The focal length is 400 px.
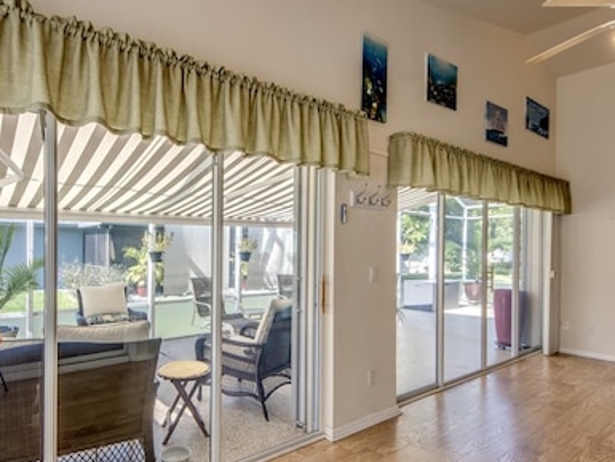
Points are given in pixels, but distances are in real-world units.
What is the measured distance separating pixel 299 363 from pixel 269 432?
0.57m

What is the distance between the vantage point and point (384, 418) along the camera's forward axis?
3.49 meters

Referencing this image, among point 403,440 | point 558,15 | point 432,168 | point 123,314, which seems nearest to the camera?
point 123,314

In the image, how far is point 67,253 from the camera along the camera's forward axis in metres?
1.92

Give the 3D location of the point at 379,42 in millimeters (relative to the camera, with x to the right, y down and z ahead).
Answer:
(547, -1528, 3548)

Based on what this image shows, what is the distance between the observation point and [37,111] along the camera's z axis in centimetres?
166

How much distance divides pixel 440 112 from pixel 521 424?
111 inches

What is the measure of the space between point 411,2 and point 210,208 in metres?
2.73

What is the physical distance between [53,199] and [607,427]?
4445mm

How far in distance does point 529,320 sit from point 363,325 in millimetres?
3804

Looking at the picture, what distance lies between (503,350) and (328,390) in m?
3.57

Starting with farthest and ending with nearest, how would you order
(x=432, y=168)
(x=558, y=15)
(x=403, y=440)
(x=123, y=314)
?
(x=558, y=15) → (x=432, y=168) → (x=403, y=440) → (x=123, y=314)

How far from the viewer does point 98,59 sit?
183 centimetres

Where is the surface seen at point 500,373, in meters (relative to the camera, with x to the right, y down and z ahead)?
(2.23, 1.71, 5.07)

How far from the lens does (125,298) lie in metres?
2.20

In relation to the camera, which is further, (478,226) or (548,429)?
(478,226)

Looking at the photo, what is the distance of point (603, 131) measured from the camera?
6.01 metres

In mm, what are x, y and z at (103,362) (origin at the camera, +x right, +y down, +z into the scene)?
(-1140, 729, 2056)

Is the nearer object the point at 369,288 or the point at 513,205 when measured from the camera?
the point at 369,288

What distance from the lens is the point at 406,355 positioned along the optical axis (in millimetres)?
4682

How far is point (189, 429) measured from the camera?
260 centimetres

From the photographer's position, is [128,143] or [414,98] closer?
[128,143]

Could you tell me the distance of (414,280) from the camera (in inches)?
174
